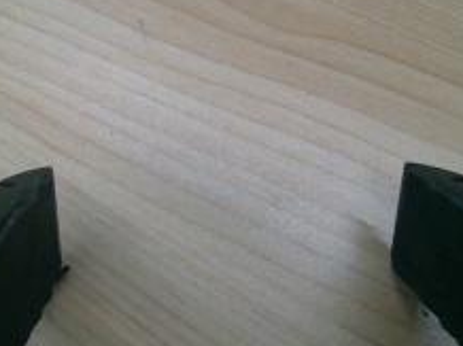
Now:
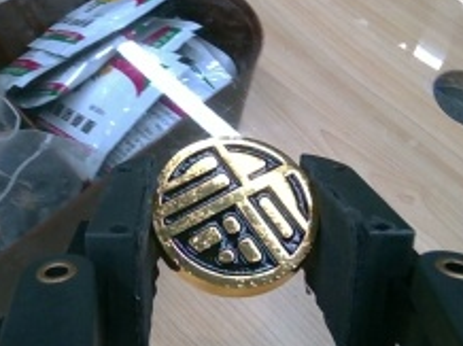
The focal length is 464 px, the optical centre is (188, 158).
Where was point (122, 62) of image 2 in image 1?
out of view
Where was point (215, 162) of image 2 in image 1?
out of view
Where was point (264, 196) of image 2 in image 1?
out of view
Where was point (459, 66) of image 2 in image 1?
out of view
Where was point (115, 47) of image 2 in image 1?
out of view
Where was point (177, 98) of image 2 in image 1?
out of view
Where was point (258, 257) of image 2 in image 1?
out of view
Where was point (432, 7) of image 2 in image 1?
out of view
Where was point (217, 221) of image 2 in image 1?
out of view
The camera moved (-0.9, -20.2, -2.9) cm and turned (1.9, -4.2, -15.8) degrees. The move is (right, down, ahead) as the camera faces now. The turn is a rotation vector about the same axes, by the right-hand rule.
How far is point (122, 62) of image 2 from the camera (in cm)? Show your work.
In image 1: out of view, so can't triangulate
Depth ≈ 24.4 cm
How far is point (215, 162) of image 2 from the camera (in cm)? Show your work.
In image 1: out of view, so can't triangulate
Depth ≈ 10.0 cm
